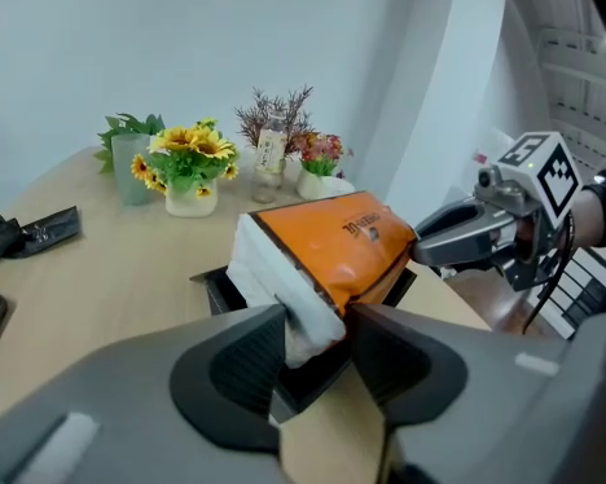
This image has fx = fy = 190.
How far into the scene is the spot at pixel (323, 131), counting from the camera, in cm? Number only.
83.4
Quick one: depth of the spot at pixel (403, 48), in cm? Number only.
61.7
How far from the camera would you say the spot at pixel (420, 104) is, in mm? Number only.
635
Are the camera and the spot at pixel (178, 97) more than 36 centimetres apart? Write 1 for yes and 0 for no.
1
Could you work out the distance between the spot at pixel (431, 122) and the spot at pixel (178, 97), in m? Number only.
1.098
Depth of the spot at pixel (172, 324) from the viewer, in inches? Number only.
8.1
